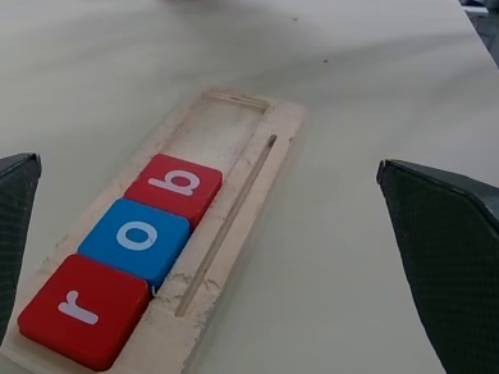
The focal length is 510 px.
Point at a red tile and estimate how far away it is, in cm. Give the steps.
Position in the image: (88, 308)
Opposite edges: (61, 353), (105, 266)
Span in the image = √((105 − 61)² + (353 − 266)²) = 97 px
Real span ≈ 3.4 cm
Distance from the camera = focal length × real span ÷ span in the image = 510 × 3.4 ÷ 97 = 17.9 cm
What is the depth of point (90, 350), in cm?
15.5
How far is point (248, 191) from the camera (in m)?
0.230
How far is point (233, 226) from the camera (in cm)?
21.1
